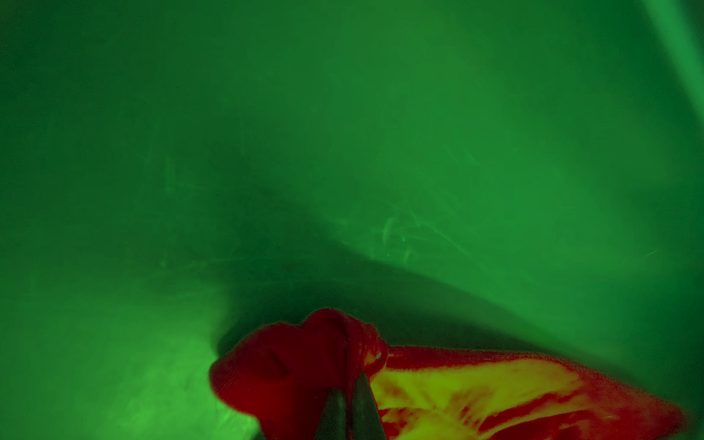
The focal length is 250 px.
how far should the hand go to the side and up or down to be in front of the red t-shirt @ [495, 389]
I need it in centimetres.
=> right by 10.7 / down by 9.0
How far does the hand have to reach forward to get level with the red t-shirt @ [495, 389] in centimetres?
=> 4.7
